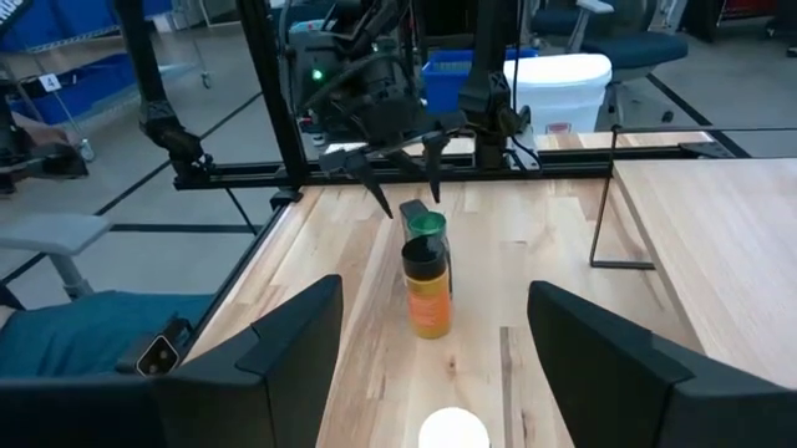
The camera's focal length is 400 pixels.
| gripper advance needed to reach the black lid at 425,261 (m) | 0.260 |
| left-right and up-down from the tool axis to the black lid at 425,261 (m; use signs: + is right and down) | 0.013, 0.114 |
